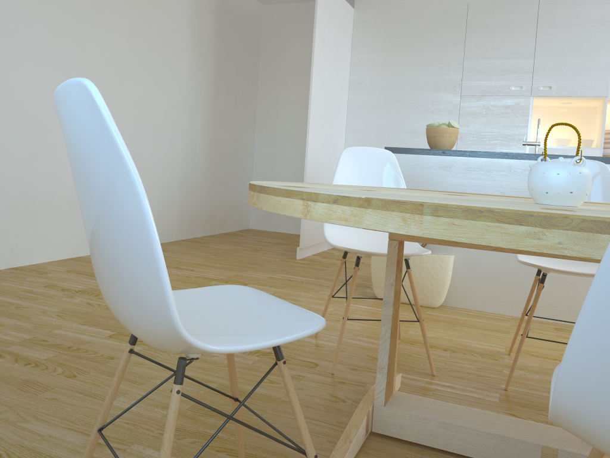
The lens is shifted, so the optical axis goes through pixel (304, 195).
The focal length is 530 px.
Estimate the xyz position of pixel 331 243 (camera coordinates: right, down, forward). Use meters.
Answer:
(0.11, 0.20, 2.23)

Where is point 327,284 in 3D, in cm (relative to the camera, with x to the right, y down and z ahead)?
(15, 61, 359)

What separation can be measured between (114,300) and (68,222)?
3266mm

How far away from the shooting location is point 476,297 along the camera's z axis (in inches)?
124

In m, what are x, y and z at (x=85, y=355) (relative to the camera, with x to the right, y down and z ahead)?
(-0.85, 0.62, 2.05)

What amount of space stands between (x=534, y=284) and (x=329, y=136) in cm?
293

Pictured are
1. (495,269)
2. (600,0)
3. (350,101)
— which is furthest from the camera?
(350,101)

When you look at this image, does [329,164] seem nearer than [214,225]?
Yes

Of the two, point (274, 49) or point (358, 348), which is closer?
point (358, 348)

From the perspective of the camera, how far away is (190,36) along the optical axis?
507 cm

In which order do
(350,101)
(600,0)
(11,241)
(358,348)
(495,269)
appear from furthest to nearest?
1. (350,101)
2. (600,0)
3. (11,241)
4. (495,269)
5. (358,348)

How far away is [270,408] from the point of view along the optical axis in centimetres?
170

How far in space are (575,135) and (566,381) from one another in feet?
16.6

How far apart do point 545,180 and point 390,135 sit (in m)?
3.91

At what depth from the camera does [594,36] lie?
447 centimetres

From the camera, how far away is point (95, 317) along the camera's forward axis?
2.53 m

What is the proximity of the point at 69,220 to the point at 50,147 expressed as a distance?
0.57 metres

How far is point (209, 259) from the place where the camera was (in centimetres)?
426

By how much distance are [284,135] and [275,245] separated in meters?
1.62

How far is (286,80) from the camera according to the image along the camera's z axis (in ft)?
20.5

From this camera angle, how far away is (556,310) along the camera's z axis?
2.99m

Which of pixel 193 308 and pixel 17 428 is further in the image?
pixel 17 428

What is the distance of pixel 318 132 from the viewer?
15.3ft
